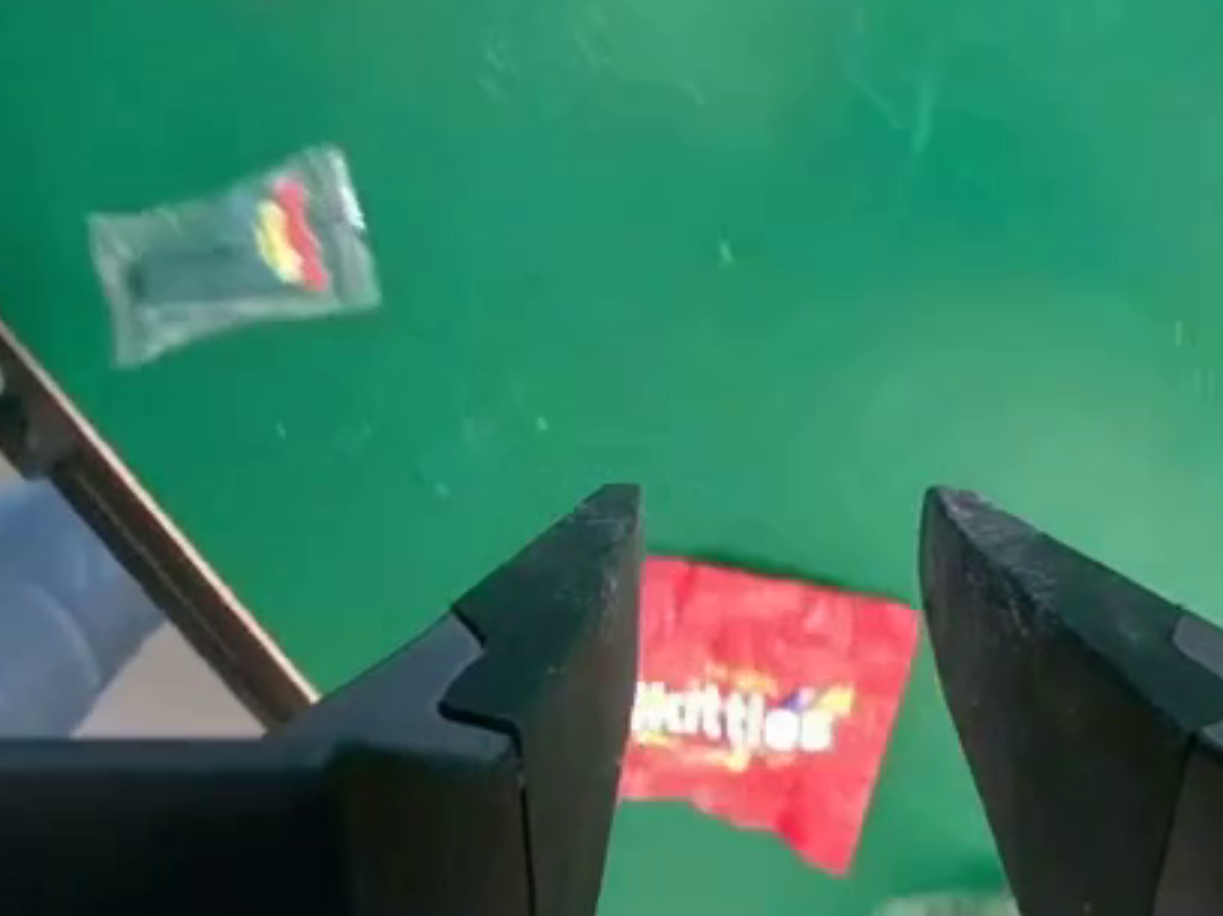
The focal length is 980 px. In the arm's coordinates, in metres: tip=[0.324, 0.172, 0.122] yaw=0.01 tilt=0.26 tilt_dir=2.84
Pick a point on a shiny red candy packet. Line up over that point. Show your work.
Shiny red candy packet: at (773, 656)
Where the gripper would land: (898, 317)
Gap right in the picture ≈ -0.026 m
Gap up in the picture ≈ -0.086 m
Picture right, in the arm's axes = (cos(yaw), sin(yaw)) = (cos(0.01), sin(0.01)) = (1.000, 0.010)
Picture up, in the arm's axes = (-sin(yaw), cos(yaw)) = (-0.010, 1.000)
Move = gap right * picture right + gap up * picture up = -0.026 * (1.000, 0.010) + (-0.086) * (-0.010, 1.000) = (-0.025, -0.086) m
New position = tip + move = (0.324, 0.172) + (-0.025, -0.086) = (0.299, 0.086) m
Distance to move = sqrt((-0.025)^2 + (-0.086)^2) = 0.090 m
Already lined up (within 0.02 m)? 0.090 >= 0.02, so no
